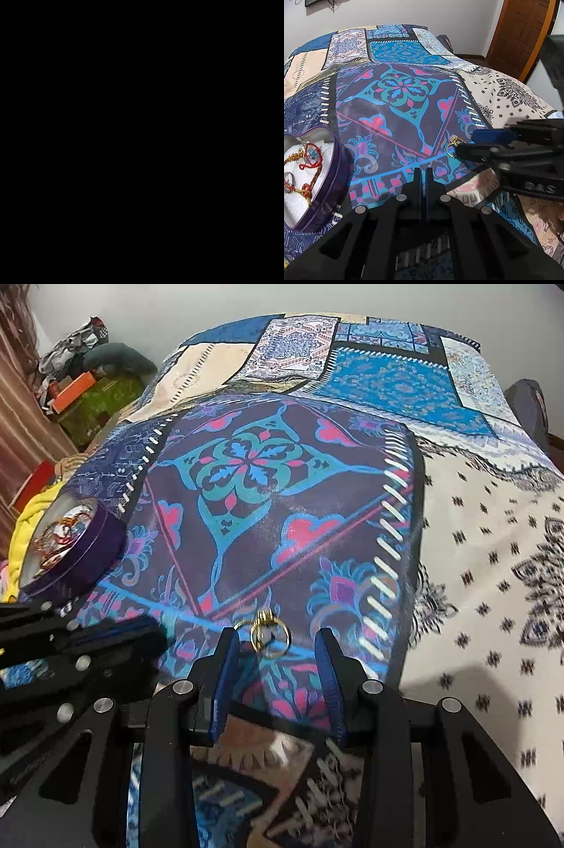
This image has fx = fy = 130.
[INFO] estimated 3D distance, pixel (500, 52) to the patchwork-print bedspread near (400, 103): 202.2 centimeters
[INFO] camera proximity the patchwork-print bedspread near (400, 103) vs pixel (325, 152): pixel (325, 152)
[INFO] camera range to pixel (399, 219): 6.4 centimeters
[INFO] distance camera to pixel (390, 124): 14.5 centimeters
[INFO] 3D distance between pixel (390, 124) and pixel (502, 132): 12.8 centimeters
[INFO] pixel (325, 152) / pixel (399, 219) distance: 8.5 centimeters
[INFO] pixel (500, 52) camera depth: 133.6 centimeters
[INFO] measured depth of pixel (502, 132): 13.4 centimeters
